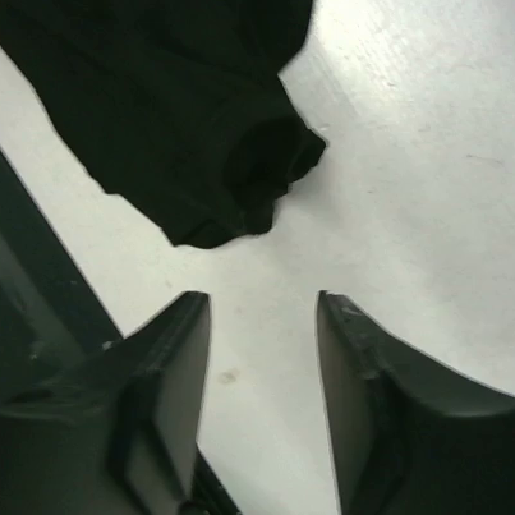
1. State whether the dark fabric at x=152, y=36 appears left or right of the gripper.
Left
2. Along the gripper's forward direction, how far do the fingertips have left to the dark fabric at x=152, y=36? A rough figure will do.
About 19 centimetres
